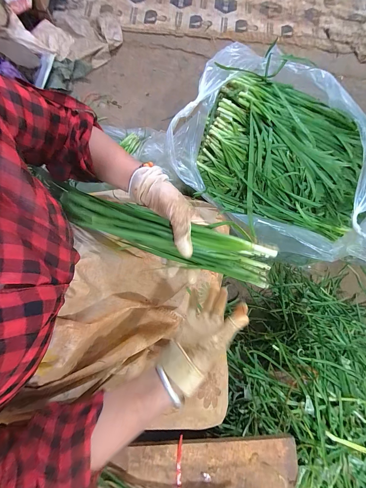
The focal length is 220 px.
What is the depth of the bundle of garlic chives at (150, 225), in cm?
32.5
